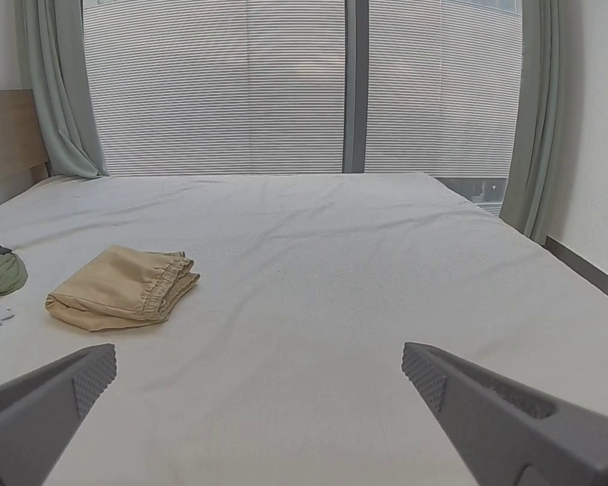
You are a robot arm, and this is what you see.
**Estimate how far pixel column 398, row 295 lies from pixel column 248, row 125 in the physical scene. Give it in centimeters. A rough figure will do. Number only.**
116

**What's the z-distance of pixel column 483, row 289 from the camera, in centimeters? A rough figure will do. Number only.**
62

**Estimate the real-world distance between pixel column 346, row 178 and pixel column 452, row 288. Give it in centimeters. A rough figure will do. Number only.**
83

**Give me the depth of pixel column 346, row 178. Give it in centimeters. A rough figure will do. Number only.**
136

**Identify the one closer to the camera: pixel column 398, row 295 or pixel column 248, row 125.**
pixel column 398, row 295

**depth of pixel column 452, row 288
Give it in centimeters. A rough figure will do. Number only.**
63

